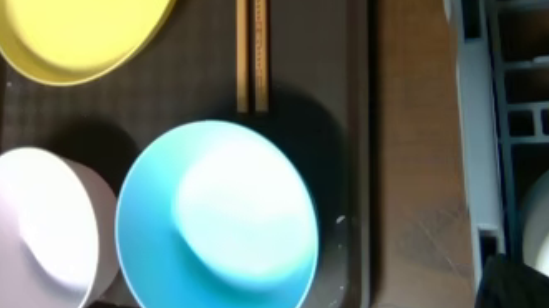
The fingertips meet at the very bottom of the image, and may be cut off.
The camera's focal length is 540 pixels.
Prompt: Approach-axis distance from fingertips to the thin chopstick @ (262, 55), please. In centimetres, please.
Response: Approximately 23.8 centimetres.

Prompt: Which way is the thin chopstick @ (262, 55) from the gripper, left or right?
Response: Right.

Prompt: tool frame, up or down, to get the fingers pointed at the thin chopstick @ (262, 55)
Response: Down.

